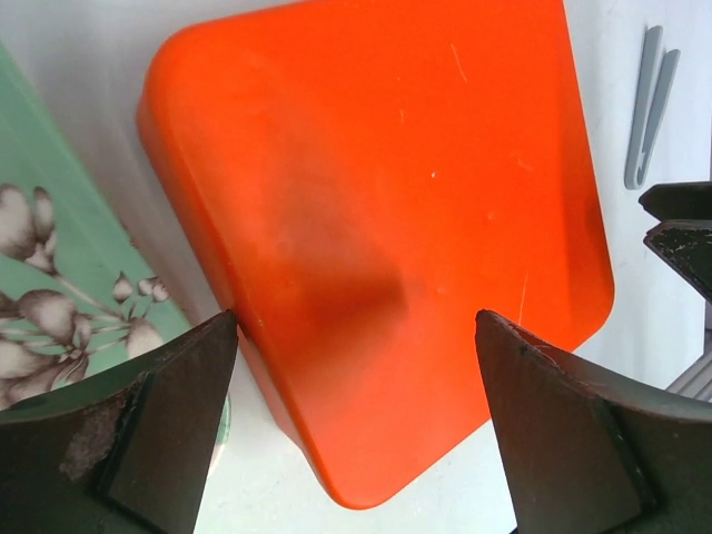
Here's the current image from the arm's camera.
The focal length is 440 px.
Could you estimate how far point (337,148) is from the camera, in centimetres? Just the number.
14.3
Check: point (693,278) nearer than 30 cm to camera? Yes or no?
yes
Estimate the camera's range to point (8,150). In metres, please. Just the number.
0.143
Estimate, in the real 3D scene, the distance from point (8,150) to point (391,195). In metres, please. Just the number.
0.129
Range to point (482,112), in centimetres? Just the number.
17.7
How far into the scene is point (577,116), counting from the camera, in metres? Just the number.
0.215
